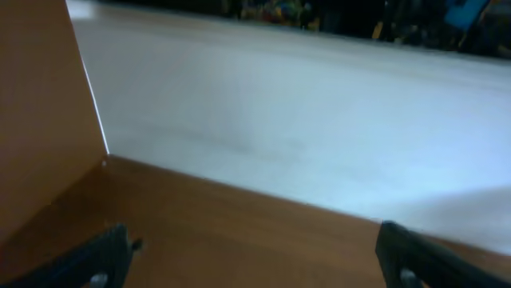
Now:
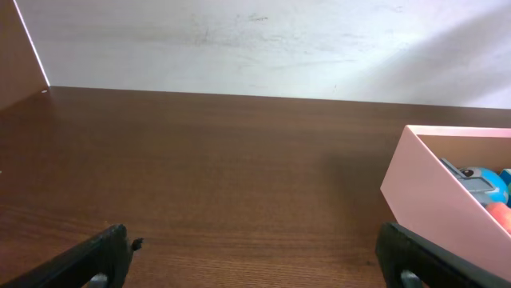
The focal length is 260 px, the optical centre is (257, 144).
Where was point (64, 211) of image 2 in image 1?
out of view
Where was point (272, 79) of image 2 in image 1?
[308, 190]
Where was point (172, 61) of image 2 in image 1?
[220, 159]
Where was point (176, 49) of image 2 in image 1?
[225, 152]
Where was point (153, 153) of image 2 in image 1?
[194, 273]
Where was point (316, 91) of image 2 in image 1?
[348, 207]
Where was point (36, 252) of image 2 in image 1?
out of view
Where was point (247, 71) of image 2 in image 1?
[286, 180]
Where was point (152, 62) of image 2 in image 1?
[203, 156]
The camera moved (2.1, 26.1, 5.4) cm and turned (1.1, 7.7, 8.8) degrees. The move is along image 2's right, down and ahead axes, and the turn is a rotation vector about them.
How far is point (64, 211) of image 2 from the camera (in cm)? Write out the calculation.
Match in image 1: out of view, so can't triangulate
Depth ~ 31.1 cm
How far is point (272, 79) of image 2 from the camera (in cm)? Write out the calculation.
Match in image 1: (308, 190)
Lens distortion: small
Corrected for the turn = (308, 190) rotated by (-1.1, -7.7, -8.8) degrees = (279, 189)
Disparity in y = 189 - 79 = 110 px
Pixels from centre = 189 - 144 = 45 px
Depth = (focal length * move down - pixels from centre * move ahead) / disparity = (260 * 26.1 - 45 * 5.4) / 110 = (6786 - 243) / 110 = 6543 / 110 = 59.5 cm
